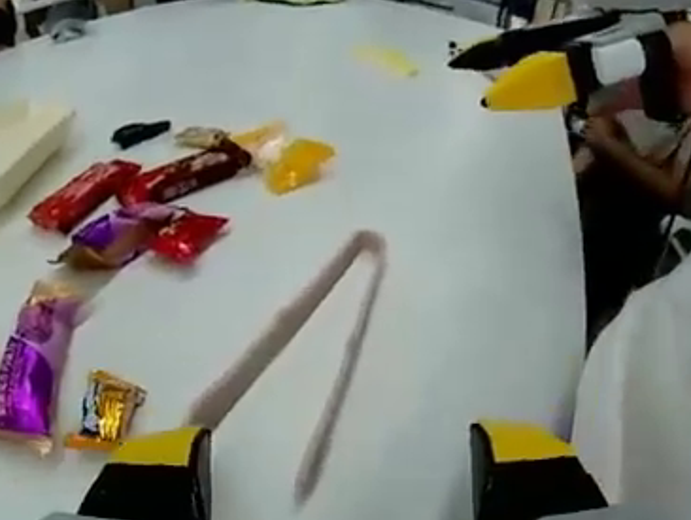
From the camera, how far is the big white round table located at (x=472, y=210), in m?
0.275

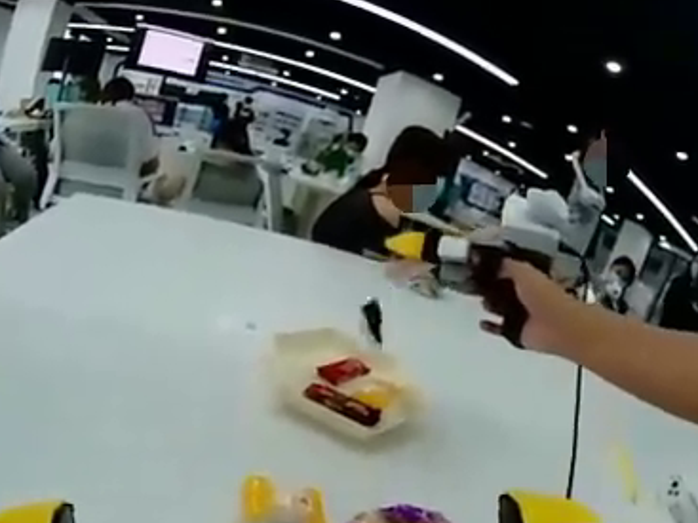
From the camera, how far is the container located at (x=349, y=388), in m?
0.501

